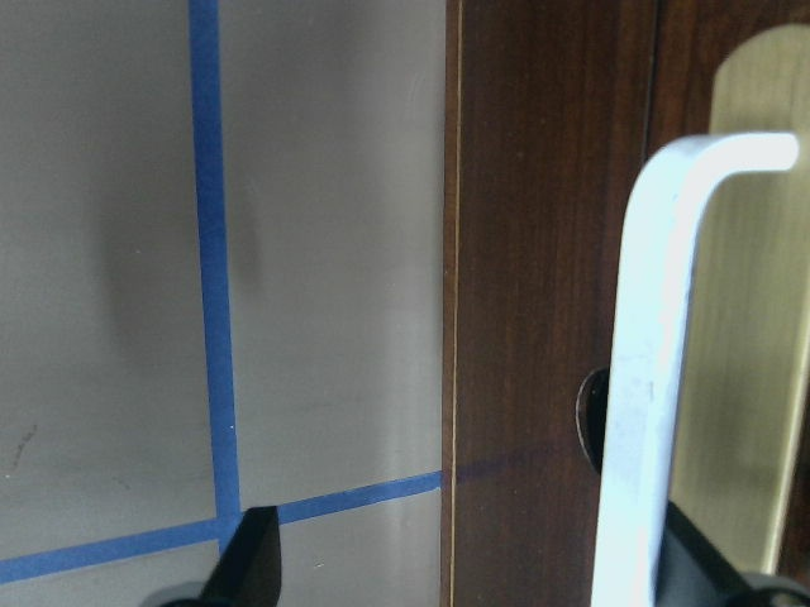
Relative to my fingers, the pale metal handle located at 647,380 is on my right.
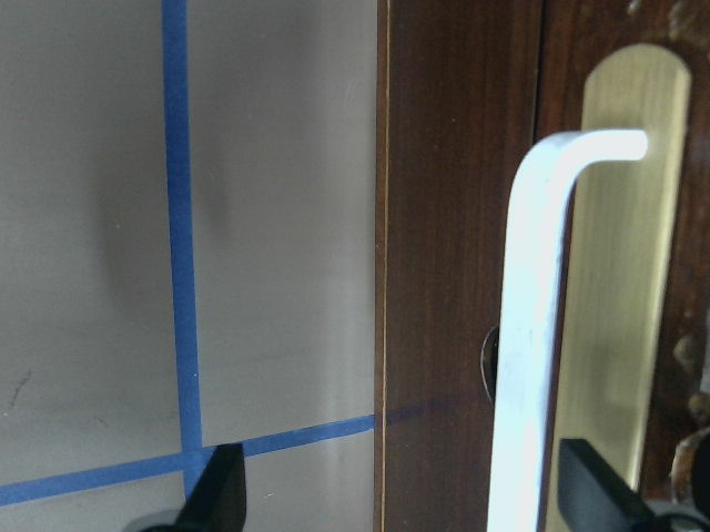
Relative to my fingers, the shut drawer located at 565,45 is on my right.
